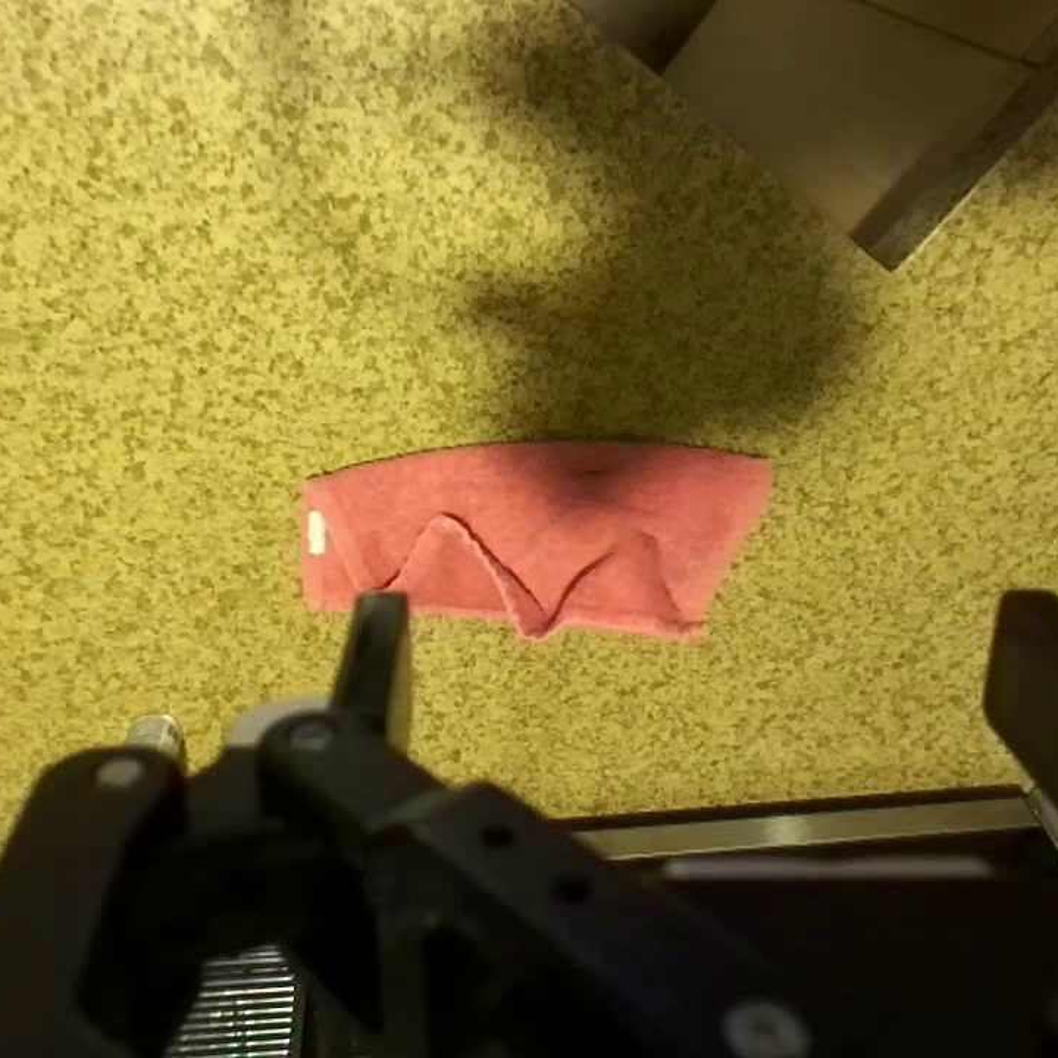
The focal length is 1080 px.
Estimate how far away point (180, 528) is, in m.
0.631
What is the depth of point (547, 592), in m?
0.667
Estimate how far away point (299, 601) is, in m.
0.663
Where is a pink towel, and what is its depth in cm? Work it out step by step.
Location: (550, 538)
Endpoints: (306, 540), (742, 540)
Span in pixels = 742 − 306 = 436 px
Actual span ≈ 26.0 cm
Distance = focal length × actual span / span in pixels = 1080 × 26.0 / 436 = 64.4 cm
